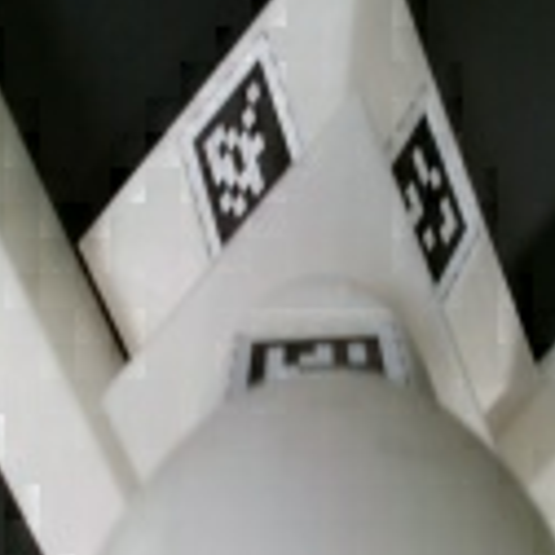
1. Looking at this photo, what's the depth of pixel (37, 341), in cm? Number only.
15.9
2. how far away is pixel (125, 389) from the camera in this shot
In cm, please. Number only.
12.6
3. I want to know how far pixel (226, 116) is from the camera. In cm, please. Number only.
16.8
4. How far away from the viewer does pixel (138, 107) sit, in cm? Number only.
18.2
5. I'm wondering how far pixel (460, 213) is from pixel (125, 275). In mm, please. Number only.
82
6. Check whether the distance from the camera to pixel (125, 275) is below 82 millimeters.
No.
